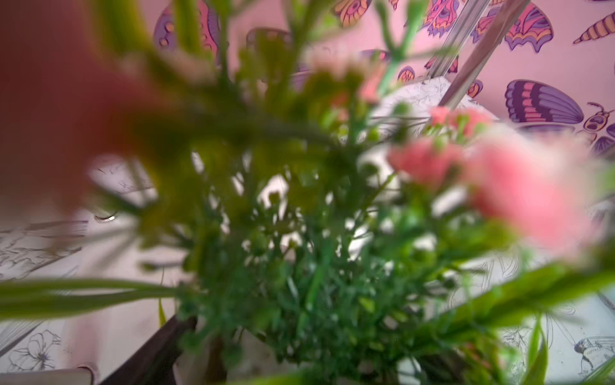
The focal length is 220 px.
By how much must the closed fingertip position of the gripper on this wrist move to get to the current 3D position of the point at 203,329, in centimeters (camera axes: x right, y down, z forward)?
(-2.3, -1.9, -4.3)

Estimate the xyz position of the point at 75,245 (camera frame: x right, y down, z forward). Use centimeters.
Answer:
(-30.2, 7.4, 29.4)

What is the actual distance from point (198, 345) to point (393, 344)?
2.46 inches

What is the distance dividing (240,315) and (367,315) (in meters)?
0.034

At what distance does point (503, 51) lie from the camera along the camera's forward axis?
1.654 feet

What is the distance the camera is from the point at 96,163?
0.067m

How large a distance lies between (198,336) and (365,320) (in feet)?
0.141

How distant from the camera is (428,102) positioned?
542 mm

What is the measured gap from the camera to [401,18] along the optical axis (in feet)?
1.490

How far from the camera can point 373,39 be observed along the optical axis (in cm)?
46.3

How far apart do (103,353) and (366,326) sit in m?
0.247

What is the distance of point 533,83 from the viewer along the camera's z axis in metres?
0.476

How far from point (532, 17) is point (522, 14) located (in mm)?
20

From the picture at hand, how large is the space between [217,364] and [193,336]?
0.023m

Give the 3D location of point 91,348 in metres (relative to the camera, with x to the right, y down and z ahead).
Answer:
(-0.180, 0.131, 0.188)

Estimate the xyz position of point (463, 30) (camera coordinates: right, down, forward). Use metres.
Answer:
(0.424, -0.372, 0.546)

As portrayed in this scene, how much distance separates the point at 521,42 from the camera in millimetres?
475

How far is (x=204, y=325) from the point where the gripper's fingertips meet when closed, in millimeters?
51

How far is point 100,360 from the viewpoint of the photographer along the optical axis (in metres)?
0.184

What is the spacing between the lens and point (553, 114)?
0.468 m
